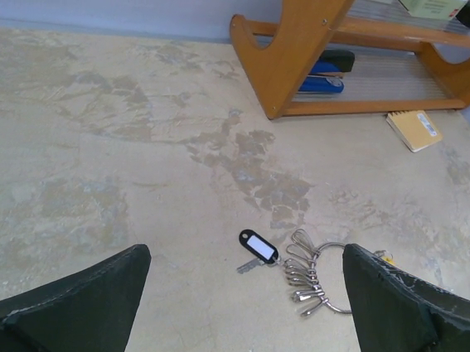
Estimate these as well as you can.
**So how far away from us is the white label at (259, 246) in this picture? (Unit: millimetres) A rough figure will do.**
354 mm.

